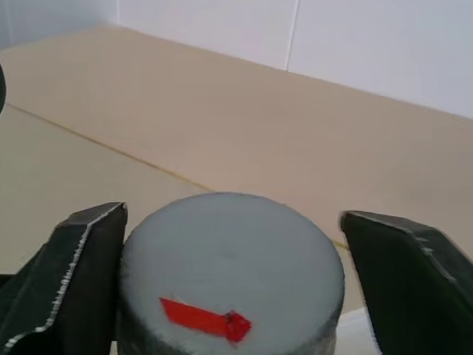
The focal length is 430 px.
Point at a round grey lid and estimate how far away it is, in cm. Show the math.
Position in the image: (230, 246)
Edges: (120, 284), (336, 323)
Span in pixels = sqrt((336 - 120)^2 + (323 - 284)^2) = 219 px
Actual span ≈ 4.1 cm
Depth = focal length * actual span / span in pixels = 430 * 4.1 / 219 = 8.1 cm
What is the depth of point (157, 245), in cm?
8.7
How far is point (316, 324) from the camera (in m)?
0.07
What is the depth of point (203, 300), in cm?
7.6
